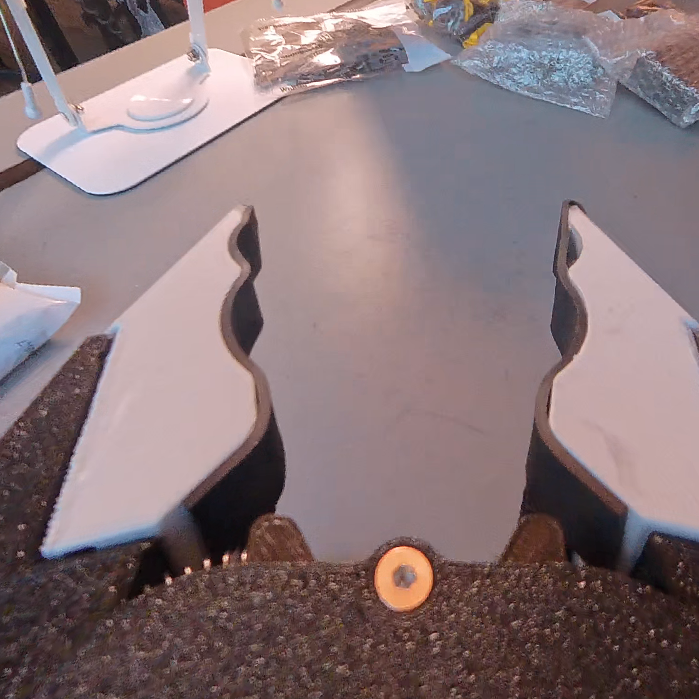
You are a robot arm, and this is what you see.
Q1. From the camera, how far is point [603, 493] in cm?
A1. 6.5 centimeters.

Q2. Report the depth value at point [61, 347]. Use cm.
A2. 33.1 centimeters.

Q3. Which of point [222, 64] or point [612, 273] is the shorter distance from the camera?
A3. Point [612, 273].

Q4. Does the camera see point [135, 19] at a greater distance than point [296, 52]?
A4. Yes.

Q5. distance camera point [320, 61]
Use cm.
A5. 46.6 centimeters.

Q6. Find the real distance, not the image one, between point [135, 19] and point [61, 347]. Use cm.
A6. 230.7 centimeters.

